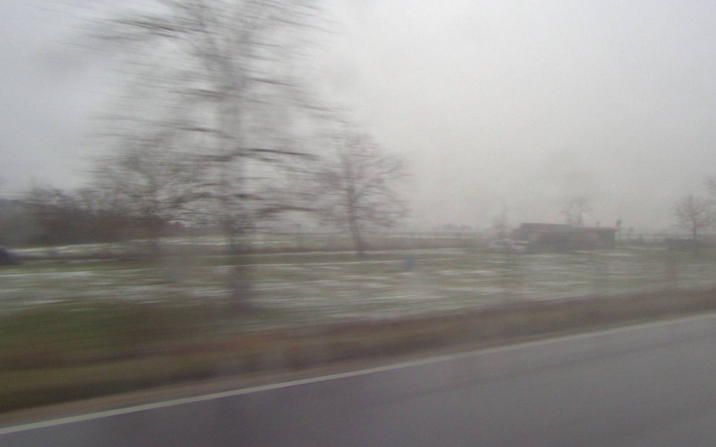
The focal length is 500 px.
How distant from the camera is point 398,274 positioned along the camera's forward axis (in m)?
24.4

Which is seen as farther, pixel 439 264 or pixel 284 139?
pixel 439 264

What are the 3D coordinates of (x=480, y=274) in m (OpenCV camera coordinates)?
(6.14, 2.45, 24.91)

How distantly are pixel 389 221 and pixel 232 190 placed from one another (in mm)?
4657

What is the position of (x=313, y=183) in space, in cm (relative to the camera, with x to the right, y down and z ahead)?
(-125, -108, 1396)

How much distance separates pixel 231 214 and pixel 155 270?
20.7 ft

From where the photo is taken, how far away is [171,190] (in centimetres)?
1482

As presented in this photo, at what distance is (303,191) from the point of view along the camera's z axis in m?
13.9

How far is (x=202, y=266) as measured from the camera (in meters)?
8.69

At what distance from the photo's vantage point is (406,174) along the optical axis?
13400mm

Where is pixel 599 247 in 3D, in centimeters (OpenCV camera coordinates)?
(709, 68, 1450)

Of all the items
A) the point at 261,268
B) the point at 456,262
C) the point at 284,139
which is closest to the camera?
the point at 284,139

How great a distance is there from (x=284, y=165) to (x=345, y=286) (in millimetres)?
5986

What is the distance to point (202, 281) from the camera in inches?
341

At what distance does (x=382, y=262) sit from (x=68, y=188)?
23155 millimetres

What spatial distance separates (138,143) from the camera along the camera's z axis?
13.0 metres

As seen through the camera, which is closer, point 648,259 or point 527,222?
point 648,259

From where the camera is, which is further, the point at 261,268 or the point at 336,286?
the point at 261,268

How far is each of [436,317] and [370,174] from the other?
3.75 m

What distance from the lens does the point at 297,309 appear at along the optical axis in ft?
47.1

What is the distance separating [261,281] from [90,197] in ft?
33.8

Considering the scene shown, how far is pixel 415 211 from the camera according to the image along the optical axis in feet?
42.0

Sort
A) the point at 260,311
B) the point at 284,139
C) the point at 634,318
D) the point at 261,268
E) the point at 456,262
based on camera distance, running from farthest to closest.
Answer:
the point at 456,262, the point at 261,268, the point at 284,139, the point at 260,311, the point at 634,318
